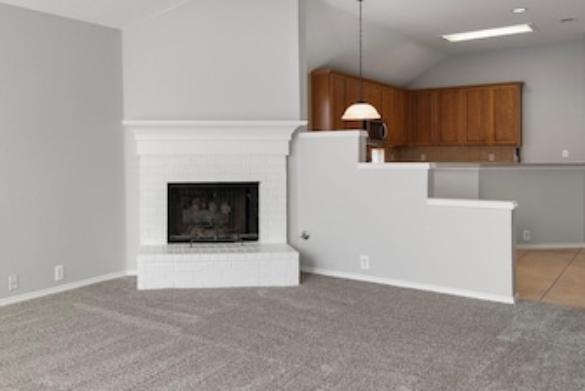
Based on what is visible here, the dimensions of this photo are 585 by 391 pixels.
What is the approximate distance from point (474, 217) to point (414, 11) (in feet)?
10.3

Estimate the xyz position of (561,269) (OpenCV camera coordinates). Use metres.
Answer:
(2.67, 0.73, 5.90)

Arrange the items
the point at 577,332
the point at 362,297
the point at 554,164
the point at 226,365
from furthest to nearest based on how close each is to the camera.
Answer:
the point at 554,164 → the point at 362,297 → the point at 577,332 → the point at 226,365

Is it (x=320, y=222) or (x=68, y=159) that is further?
(x=320, y=222)

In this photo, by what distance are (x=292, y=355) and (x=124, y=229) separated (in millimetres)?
2583

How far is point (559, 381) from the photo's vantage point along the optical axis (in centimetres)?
306

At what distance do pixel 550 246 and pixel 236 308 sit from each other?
4.69 m

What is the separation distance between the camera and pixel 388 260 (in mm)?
5094

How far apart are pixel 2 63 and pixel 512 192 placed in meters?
6.02

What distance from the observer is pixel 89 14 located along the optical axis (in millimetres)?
4503

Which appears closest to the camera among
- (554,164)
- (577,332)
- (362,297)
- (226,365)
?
(226,365)

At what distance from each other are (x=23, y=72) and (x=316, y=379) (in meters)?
3.30

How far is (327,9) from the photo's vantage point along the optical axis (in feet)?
20.3

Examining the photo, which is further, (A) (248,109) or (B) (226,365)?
(A) (248,109)

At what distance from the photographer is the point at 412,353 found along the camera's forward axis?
11.1 feet

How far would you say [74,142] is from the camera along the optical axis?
4543 millimetres

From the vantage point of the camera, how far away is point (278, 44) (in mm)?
5080

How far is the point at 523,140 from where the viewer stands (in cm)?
904

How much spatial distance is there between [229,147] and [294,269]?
1310 mm

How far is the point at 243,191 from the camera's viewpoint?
5300 mm

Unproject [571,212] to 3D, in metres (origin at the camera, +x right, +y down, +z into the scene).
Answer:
(3.37, 0.17, 7.13)

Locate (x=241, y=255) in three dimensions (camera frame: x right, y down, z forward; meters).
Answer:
(-0.48, 0.53, 4.78)

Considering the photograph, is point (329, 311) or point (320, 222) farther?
point (320, 222)
